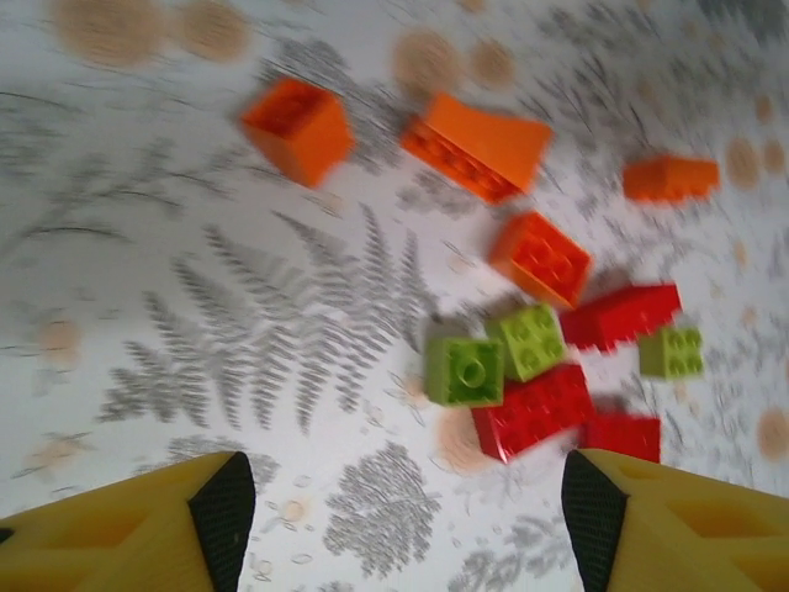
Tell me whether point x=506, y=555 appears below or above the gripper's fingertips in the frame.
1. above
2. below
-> 2
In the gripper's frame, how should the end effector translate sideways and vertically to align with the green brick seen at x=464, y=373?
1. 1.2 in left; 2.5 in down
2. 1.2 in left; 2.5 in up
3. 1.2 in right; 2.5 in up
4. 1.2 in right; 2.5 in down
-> 4
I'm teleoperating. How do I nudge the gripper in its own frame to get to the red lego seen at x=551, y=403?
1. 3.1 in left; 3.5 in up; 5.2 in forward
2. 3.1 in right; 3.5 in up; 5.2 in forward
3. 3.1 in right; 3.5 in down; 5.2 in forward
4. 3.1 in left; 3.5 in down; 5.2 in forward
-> 3
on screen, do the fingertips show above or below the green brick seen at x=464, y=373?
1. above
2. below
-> 2
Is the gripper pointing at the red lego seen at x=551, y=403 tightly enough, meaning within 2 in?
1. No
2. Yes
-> 1
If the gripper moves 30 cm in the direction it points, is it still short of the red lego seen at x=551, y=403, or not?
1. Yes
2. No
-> 2
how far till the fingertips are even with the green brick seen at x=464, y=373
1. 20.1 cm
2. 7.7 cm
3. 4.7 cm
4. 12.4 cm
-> 4
